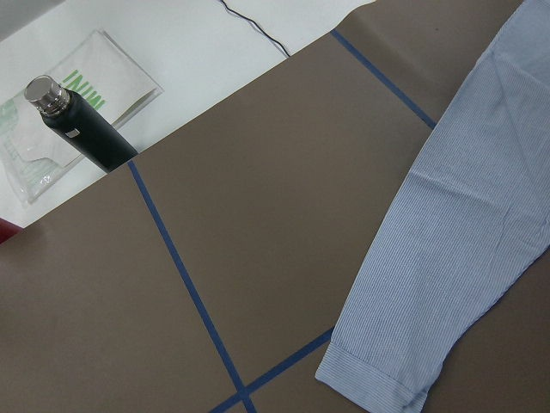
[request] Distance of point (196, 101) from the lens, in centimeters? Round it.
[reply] ~81cm
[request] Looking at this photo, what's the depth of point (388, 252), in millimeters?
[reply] ~502mm
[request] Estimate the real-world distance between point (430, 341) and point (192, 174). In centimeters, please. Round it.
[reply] ~40cm
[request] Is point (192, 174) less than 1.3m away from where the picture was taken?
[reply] yes
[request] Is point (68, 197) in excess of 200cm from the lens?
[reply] no
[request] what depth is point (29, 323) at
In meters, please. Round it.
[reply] ~0.58m
